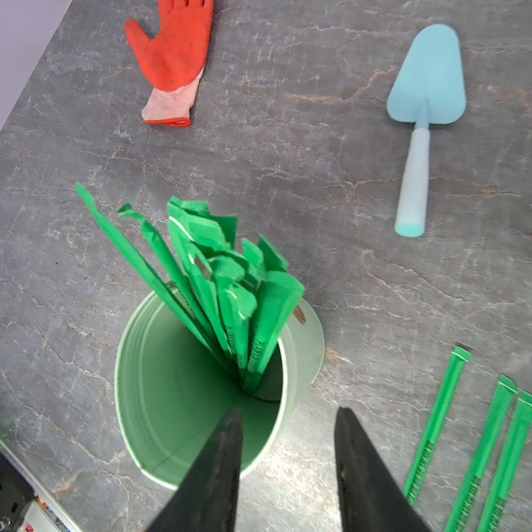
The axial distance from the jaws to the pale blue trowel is 0.28 metres.
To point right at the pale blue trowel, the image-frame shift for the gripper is up.
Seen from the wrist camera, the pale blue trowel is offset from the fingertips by 0.14 metres right.
